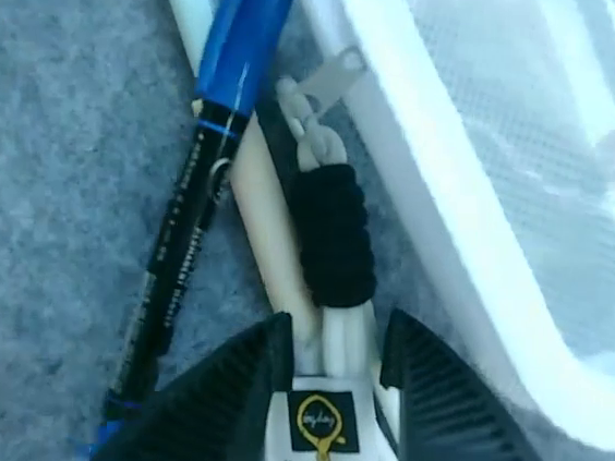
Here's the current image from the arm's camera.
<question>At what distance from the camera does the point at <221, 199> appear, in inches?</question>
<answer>5.2</answer>
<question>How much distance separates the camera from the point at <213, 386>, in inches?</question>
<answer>3.8</answer>
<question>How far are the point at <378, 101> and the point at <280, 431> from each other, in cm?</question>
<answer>8.2</answer>
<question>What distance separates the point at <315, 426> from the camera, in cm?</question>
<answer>12.1</answer>
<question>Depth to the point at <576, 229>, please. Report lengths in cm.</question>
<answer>12.7</answer>
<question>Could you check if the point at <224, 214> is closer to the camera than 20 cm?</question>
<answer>Yes.</answer>
